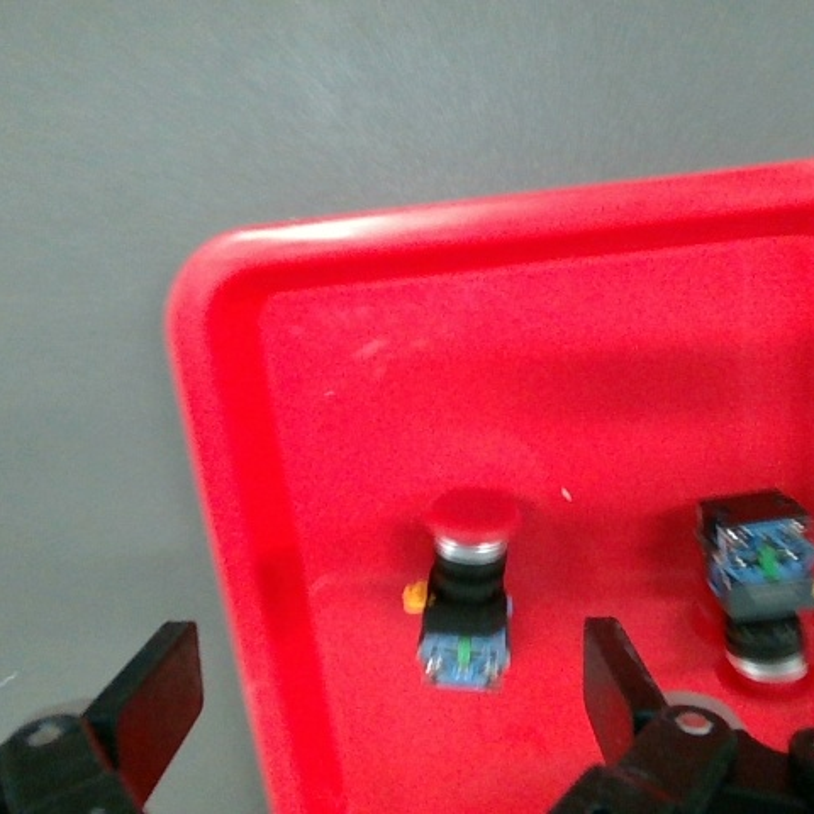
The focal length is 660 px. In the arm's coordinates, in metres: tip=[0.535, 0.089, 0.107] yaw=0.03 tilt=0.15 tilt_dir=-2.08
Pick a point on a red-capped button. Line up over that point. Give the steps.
Red-capped button: at (467, 516)
Where the gripper would land: (430, 513)
Offset right in the image ≈ 0.015 m
Offset up in the image ≈ 0.000 m
Image right, in the arm's axes = (cos(yaw), sin(yaw)) = (cos(0.03), sin(0.03)) = (1.000, 0.030)
Image up, in the arm's axes = (-sin(yaw), cos(yaw)) = (-0.030, 1.000)
Move = offset right × image right + offset up × image up = 0.015 × (1.000, 0.030) + 0.000 × (-0.030, 1.000) = (0.015, 0.000) m
Goal = tip + move = (0.535, 0.089) + (0.015, 0.000) = (0.550, 0.089) m
Distance to move = √(0.015² + 0.000²) = 0.015 m
Already lined up (within 0.02 m)? 0.015 < 0.02, so yes
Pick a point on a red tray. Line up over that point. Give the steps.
Red tray: at (618, 355)
Where the gripper would land: (430, 513)
Offset right in the image ≈ 0.073 m
Offset up in the image ≈ 0.061 m
Image right, in the arm's axes = (cos(yaw), sin(yaw)) = (cos(0.03), sin(0.03)) = (1.000, 0.030)
Image up, in the arm's axes = (-sin(yaw), cos(yaw)) = (-0.030, 1.000)
Move = offset right × image right + offset up × image up = 0.073 × (1.000, 0.030) + 0.061 × (-0.030, 1.000) = (0.071, 0.063) m
Goal = tip + move = (0.535, 0.089) + (0.071, 0.063) = (0.606, 0.152) m
Distance to move = √(0.071² + 0.063²) = 0.095 m
Already lined up (within 0.02 m)? 0.095 ≥ 0.02, so no
